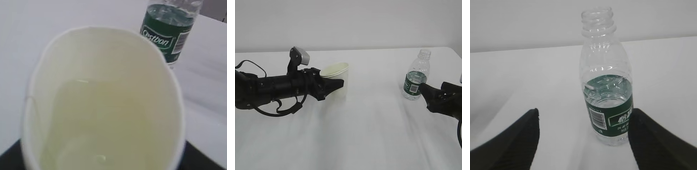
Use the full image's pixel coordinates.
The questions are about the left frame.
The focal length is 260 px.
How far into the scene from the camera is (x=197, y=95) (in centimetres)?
34.8

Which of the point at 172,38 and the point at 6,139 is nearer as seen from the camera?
the point at 6,139

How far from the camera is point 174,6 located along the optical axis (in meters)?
0.295

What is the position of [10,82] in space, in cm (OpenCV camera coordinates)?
(-10.9, -0.2, 27.6)

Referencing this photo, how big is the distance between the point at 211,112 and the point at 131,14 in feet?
0.880

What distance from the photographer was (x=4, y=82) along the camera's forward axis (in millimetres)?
274

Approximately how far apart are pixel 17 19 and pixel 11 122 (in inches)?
8.20

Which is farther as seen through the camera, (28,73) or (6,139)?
(28,73)

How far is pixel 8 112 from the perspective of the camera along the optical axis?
0.243 metres

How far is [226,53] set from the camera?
466 mm

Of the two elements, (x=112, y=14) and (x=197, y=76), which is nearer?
(x=197, y=76)

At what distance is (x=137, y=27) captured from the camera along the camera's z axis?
47.1 cm

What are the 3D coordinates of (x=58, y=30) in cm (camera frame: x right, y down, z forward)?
(-8.3, -8.2, 38.9)

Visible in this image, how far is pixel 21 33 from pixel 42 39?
31 mm

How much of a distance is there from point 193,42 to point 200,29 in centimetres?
7.4

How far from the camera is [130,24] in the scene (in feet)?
1.552

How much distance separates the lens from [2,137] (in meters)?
0.221
